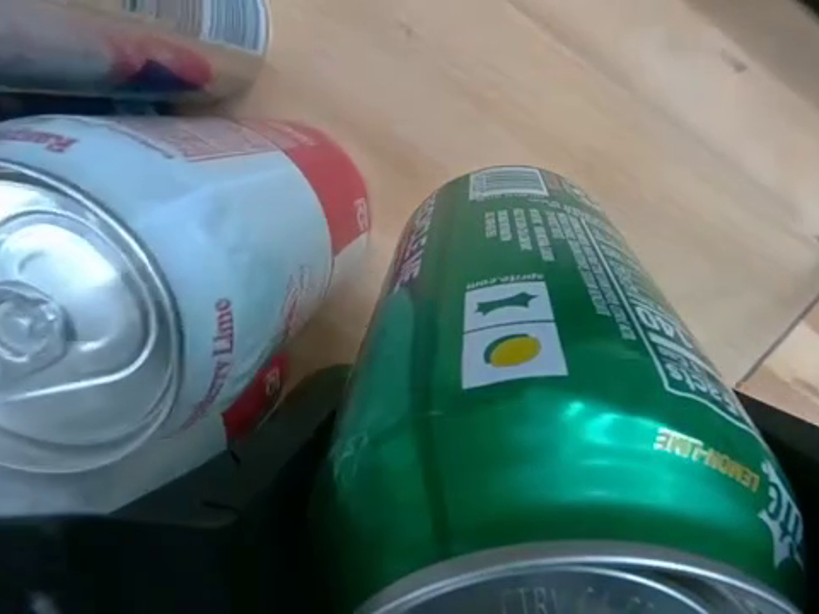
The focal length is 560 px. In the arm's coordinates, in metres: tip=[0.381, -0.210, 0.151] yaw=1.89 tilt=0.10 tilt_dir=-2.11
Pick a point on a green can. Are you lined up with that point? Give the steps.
Green can: pixel (553, 483)
Going straight down, the gripper lands at: (540, 401)
Gap right in the image ≈ 0.001 m
Gap up in the image ≈ 0.015 m (as if seen from straight overhead; perspective puts the point's pixel below the landing spot)
Image right, in the arm's axes = (cos(yaw), sin(yaw)) = (cos(1.89), sin(1.89)) = (-0.314, 0.949)
Image up, in the arm's axes = (-sin(yaw), cos(yaw)) = (-0.949, -0.314)
Move = gap right × image right + gap up × image up = 0.001 × (-0.314, 0.949) + 0.015 × (-0.949, -0.314) = (-0.015, -0.004) m
Target = tip + move = (0.381, -0.210) + (-0.015, -0.004) = (0.366, -0.214) m
Length of the move = √((-0.015)² + (-0.004)²) = 0.016 m
Lined up (within 0.02 m)? 0.016 < 0.02, so yes
